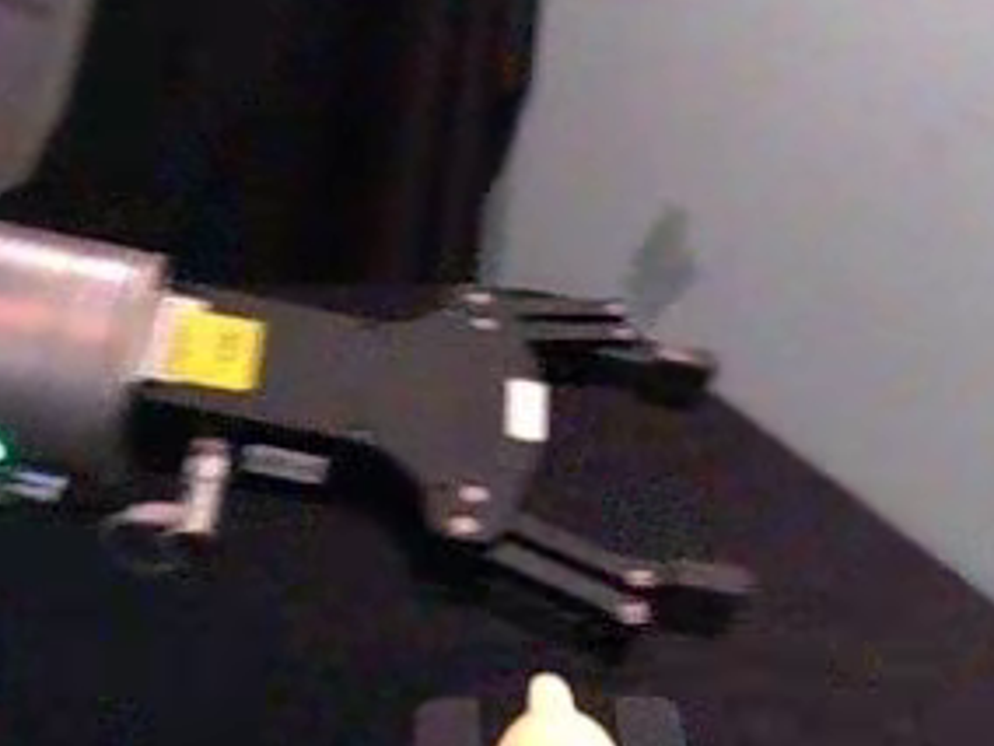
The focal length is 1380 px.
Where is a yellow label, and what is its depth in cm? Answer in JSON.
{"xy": [215, 348], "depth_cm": 33.1}
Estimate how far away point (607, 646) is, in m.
0.312
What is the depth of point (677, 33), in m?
0.796
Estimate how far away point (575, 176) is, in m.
0.908
